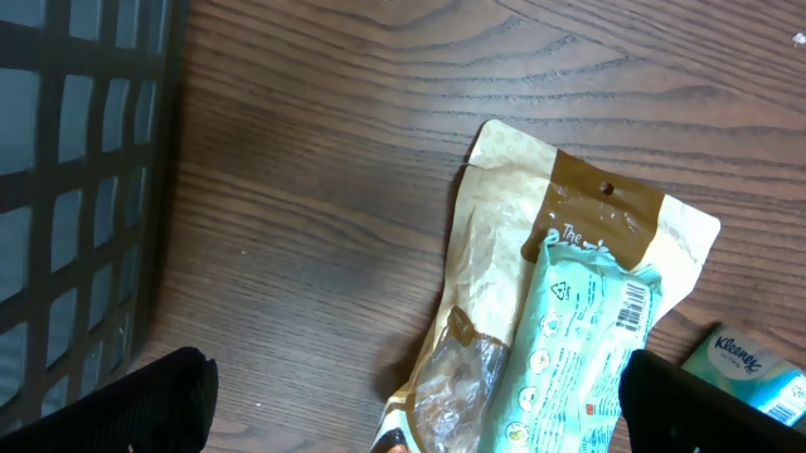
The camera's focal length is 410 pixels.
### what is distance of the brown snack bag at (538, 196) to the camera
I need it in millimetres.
214 millimeters

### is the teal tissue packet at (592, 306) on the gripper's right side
yes

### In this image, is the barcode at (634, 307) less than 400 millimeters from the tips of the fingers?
yes

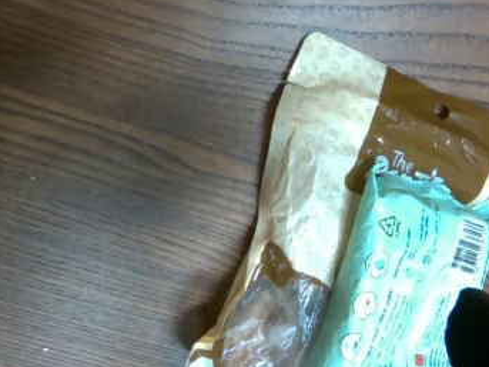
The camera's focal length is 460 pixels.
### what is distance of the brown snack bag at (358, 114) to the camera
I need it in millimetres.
216 millimeters

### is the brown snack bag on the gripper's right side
yes

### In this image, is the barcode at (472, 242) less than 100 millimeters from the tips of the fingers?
no

